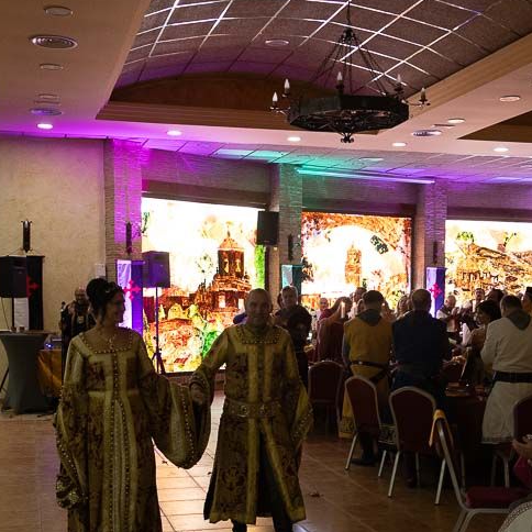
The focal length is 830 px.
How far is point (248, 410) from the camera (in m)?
4.902
